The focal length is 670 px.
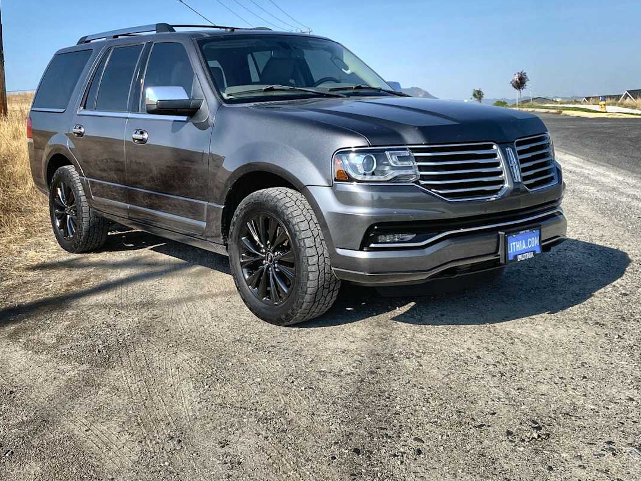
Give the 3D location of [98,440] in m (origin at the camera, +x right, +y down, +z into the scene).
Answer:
(-0.99, 0.89, 2.95)

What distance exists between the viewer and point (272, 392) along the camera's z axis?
135 inches

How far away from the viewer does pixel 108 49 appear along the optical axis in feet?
19.4

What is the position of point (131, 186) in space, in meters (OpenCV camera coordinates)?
(-1.57, -0.45, 5.44)

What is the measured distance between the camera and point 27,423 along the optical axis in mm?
3114

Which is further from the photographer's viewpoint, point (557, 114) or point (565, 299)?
point (557, 114)

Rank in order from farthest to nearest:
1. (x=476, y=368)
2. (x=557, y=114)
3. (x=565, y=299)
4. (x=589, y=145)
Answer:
(x=557, y=114), (x=589, y=145), (x=565, y=299), (x=476, y=368)

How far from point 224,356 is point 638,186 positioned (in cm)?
788

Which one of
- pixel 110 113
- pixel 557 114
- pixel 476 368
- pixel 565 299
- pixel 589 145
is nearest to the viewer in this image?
pixel 476 368

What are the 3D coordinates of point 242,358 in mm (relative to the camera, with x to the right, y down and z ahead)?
(-452, 675, 3864)

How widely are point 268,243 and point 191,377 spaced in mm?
1057

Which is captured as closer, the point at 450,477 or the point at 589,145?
the point at 450,477

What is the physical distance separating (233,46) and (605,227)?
420 cm

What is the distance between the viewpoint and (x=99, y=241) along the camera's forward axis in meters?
6.36

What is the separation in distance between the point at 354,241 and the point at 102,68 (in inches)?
135

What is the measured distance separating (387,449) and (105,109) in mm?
4155

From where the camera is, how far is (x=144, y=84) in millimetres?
5366

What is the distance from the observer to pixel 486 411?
3.21 m

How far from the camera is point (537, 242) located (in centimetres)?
425

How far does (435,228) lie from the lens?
3.85 metres

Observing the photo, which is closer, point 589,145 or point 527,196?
point 527,196

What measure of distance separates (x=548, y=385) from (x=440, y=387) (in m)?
0.53

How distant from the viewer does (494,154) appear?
4044 mm
